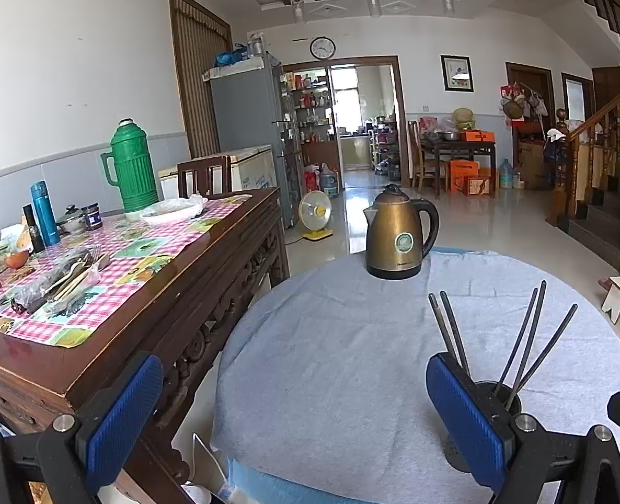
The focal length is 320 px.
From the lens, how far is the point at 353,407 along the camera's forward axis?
444 mm

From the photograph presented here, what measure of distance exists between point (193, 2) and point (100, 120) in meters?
2.035

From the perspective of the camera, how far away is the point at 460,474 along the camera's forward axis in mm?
300

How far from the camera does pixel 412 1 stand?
10.265 feet

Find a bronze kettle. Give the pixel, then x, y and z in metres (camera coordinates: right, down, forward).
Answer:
[400,235], at (0.225, -0.043, 0.779)

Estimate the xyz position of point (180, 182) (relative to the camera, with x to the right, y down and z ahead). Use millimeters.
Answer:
(-704, -387, 1622)

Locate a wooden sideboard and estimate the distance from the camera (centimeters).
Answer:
[167,302], 43.6 centimeters

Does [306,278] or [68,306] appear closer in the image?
[68,306]

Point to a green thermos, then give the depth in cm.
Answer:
[133, 167], 87.9 cm

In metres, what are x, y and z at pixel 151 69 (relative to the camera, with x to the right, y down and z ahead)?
(-1.136, -1.363, 1.869)

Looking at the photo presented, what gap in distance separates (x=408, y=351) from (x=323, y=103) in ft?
15.022

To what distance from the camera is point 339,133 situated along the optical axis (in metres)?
4.791

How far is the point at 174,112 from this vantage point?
7.325 feet

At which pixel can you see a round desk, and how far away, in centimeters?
(345, 376), 51.0 centimeters

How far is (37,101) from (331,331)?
1568 millimetres

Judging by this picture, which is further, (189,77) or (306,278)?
(189,77)

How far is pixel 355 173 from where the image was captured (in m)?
5.036

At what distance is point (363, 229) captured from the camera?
3.071 meters

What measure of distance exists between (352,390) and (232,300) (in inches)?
13.88

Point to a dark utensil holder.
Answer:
(496, 391)

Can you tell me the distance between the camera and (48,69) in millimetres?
957
